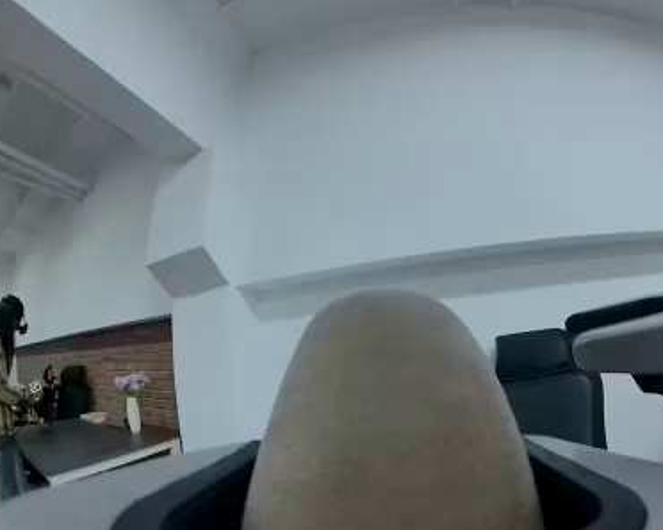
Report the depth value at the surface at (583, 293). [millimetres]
776 millimeters.
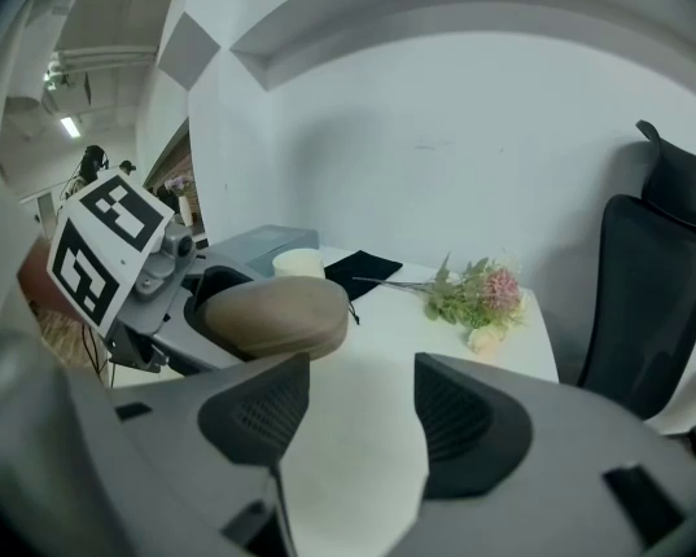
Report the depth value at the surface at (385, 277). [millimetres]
418 millimeters.
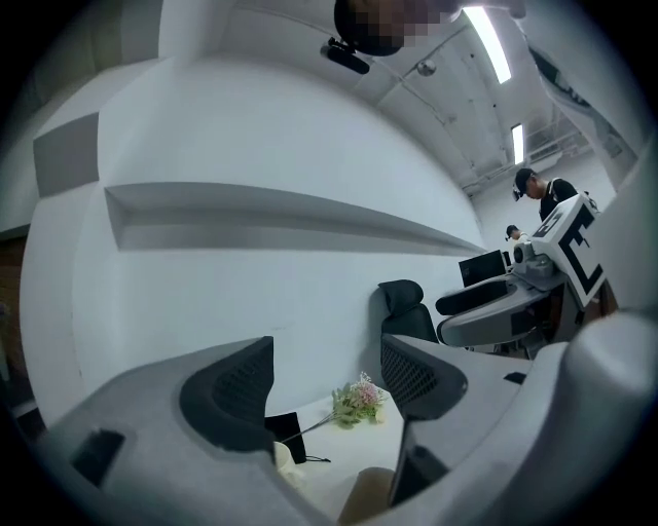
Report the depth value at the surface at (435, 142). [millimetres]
1729 millimeters.
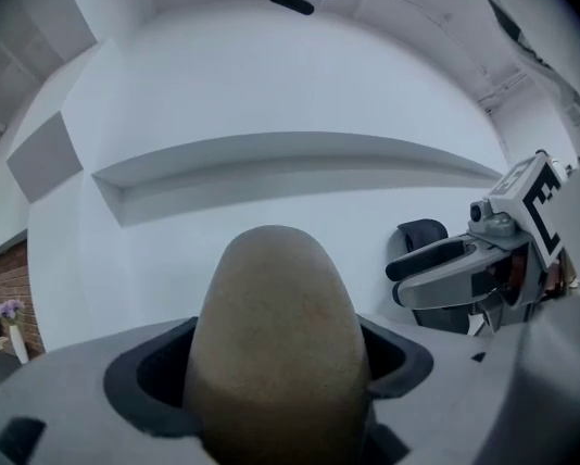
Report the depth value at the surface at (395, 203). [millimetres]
699 millimeters.
